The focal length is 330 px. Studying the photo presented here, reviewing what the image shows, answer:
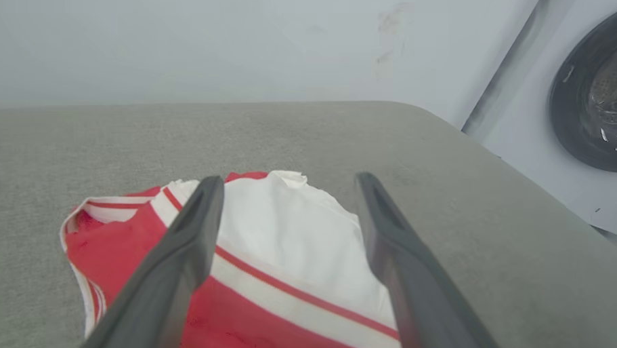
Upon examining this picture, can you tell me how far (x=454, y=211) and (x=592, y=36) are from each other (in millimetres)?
849

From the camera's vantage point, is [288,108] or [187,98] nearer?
[288,108]

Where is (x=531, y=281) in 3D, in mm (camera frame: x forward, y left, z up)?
(310, -208, -100)

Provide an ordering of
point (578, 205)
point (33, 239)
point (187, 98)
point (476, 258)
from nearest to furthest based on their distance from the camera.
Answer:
point (33, 239) < point (476, 258) < point (187, 98) < point (578, 205)

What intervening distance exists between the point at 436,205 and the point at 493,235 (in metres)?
0.065

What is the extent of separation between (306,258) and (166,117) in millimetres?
276

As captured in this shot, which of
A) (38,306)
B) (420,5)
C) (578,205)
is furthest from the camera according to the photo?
(578,205)

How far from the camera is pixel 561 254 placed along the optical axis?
1.177 feet

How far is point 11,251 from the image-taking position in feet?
0.633

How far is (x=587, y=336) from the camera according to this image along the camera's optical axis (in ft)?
0.923

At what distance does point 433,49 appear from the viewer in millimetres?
828

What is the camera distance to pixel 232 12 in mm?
531

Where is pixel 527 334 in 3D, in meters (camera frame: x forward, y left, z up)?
(0.264, -0.174, -0.128)

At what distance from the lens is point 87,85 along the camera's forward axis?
1.598 ft

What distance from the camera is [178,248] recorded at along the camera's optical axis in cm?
7.5

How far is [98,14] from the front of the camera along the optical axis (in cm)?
43.9

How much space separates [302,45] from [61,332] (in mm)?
585

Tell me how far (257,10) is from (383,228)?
56.3 cm

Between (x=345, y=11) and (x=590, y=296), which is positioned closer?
(x=590, y=296)

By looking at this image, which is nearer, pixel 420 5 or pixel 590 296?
pixel 590 296

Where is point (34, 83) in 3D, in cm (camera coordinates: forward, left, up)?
(44.9, 39.2, 12.9)

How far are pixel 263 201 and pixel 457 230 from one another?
0.224 metres

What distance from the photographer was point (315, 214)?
21.0cm
